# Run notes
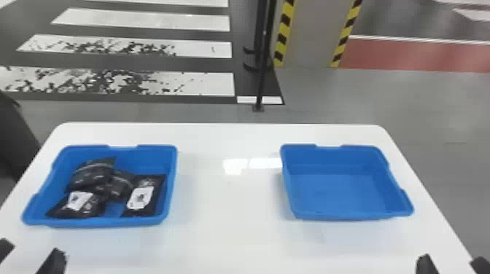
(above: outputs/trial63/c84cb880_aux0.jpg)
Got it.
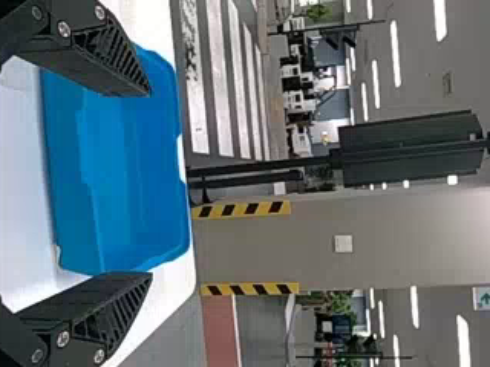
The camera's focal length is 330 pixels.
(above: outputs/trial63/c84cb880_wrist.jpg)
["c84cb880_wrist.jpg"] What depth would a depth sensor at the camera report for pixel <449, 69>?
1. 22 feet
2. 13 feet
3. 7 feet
2
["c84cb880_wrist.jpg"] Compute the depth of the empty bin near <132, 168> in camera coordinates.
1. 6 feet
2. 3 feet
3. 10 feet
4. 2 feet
4
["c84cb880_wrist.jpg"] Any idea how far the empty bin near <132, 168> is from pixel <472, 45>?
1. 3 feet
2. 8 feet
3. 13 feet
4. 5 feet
3
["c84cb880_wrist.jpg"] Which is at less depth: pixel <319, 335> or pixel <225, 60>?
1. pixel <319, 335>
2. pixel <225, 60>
2
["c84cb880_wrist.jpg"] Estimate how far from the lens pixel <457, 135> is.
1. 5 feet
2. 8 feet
1
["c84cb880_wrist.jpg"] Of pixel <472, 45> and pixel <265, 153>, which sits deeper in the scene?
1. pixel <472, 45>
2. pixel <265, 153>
2
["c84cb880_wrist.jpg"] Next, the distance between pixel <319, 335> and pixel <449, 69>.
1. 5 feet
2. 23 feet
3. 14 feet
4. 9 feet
2
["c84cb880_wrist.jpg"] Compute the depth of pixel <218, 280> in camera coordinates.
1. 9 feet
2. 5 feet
1
